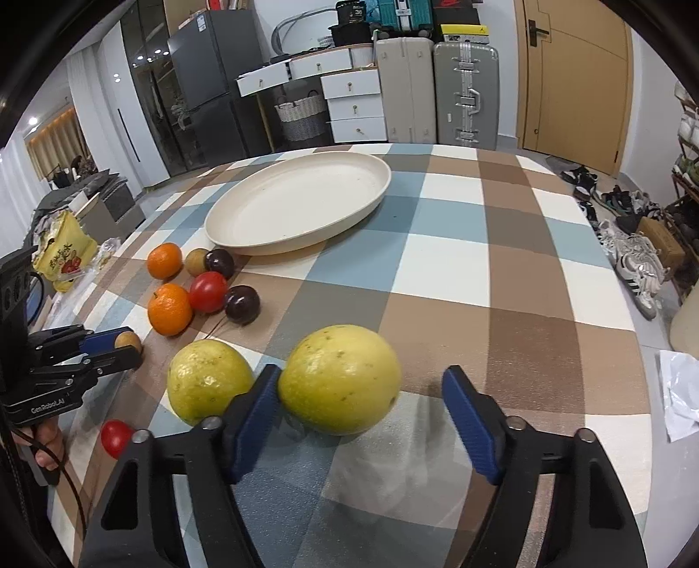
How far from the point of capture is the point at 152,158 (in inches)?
87.48

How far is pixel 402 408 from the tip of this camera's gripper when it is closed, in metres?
0.032

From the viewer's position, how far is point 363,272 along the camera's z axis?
0.688ft

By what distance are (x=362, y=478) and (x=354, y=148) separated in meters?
0.462

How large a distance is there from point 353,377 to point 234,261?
20.2cm

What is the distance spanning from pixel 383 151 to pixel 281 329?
1.123 ft

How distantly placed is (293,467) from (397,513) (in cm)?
6.1

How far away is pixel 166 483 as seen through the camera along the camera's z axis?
0.170 feet

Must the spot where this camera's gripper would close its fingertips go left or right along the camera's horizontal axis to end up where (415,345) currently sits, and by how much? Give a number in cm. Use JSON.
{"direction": "right", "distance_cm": 3.2}

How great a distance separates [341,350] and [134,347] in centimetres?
20.6

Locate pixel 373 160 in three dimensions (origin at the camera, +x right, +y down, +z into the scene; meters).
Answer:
(0.014, -0.174, 0.296)

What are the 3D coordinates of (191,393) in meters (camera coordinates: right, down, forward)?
(-0.082, 0.044, 0.105)

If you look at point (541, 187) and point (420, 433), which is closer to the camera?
point (420, 433)

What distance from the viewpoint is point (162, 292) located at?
0.592ft

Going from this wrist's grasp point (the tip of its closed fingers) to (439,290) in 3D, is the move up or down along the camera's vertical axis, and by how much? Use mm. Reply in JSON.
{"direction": "up", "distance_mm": 45}

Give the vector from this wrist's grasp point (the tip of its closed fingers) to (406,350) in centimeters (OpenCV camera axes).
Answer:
(2.6, -0.7, 3.2)

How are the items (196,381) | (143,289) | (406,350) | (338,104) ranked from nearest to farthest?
(196,381) → (406,350) → (143,289) → (338,104)

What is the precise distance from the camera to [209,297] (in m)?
0.189

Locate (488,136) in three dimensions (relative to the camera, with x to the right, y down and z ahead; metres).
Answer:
(0.784, -1.031, 1.290)

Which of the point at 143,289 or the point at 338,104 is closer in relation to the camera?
the point at 143,289

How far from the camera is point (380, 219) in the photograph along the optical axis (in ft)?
0.834

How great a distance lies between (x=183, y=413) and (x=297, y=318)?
10.5cm

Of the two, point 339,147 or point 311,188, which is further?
point 339,147

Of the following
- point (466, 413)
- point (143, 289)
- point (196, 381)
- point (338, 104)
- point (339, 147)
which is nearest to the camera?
point (466, 413)

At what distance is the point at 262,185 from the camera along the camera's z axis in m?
0.329

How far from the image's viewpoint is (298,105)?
1.498 meters

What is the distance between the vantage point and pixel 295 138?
1.727m
